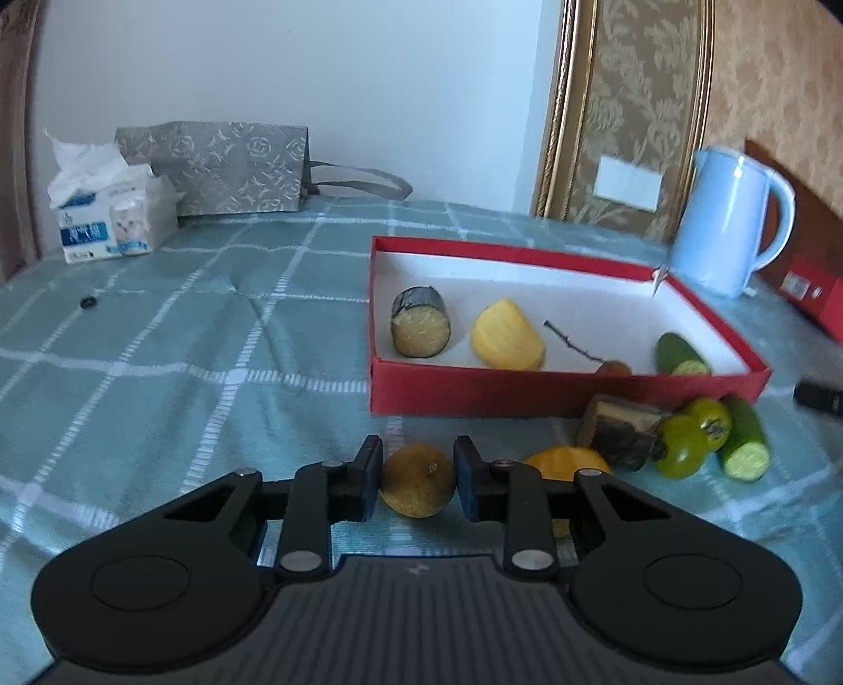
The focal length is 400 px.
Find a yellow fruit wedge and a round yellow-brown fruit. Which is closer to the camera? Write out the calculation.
Yellow fruit wedge: at (506, 335), depth ≈ 23.5 cm
Round yellow-brown fruit: at (418, 481), depth ≈ 13.0 cm
Comparison: 13.0 < 23.5
Answer: round yellow-brown fruit
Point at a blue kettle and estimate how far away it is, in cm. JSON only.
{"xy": [729, 221], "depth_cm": 45.3}
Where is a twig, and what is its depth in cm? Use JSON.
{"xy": [574, 346], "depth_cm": 27.6}
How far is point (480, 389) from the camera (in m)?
0.191
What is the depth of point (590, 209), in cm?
73.2
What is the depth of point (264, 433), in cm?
17.6
